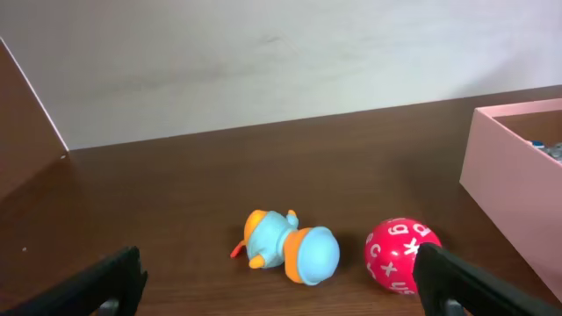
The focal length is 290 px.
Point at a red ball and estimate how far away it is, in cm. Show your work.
Position in the image: (395, 240)
Endpoints: (381, 284), (414, 220)
Span in pixels = √((414 - 381)² + (284 - 220)²) = 72 px
Actual span ≈ 6.2 cm
Distance = focal length × actual span / span in pixels = 290 × 6.2 / 72 = 25.0 cm
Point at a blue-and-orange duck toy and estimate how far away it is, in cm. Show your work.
Position in the image: (277, 244)
Endpoints: (245, 226), (334, 268)
Span in pixels = √((334 - 245)² + (268 - 226)²) = 98 px
Actual span ≈ 10.2 cm
Distance = focal length × actual span / span in pixels = 290 × 10.2 / 98 = 30.2 cm
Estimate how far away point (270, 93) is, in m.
0.595
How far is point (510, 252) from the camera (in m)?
0.268
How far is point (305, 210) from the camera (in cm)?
36.5
